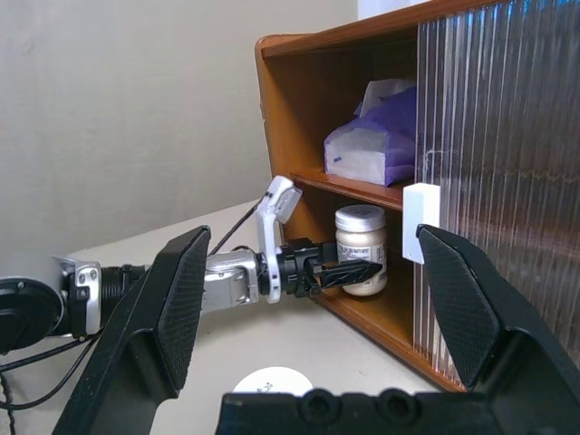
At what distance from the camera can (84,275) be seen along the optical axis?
293 millimetres

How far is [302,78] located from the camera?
15.96 inches

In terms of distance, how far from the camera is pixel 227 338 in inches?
15.61

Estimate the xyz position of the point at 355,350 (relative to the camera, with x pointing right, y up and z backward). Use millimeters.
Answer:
(70, -133, -355)

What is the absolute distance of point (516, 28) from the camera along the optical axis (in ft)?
0.603

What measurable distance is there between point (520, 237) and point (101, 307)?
316mm

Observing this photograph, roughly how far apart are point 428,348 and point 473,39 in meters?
0.237

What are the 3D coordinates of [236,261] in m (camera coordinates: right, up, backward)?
(-0.048, -0.044, -0.351)

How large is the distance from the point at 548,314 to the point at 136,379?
0.240 metres

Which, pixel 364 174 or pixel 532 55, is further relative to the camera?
pixel 364 174

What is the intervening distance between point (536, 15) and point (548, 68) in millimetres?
26

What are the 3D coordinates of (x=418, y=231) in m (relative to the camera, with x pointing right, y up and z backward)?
(0.042, -0.005, -0.113)

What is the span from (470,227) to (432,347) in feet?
0.388

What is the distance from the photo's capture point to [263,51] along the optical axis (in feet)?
1.226

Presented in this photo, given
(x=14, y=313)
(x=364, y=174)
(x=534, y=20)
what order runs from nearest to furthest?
(x=534, y=20) < (x=14, y=313) < (x=364, y=174)

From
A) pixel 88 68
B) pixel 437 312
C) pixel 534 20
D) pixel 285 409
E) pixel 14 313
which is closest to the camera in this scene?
pixel 285 409

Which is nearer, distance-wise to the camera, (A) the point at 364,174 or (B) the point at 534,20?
(B) the point at 534,20

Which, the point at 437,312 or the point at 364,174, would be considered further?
the point at 364,174

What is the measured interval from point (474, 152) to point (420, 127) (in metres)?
0.042

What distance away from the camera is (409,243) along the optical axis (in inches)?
10.18

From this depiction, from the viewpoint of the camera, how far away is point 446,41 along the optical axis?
213mm

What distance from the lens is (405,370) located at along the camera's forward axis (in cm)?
32.4

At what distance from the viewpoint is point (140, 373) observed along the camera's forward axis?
69mm
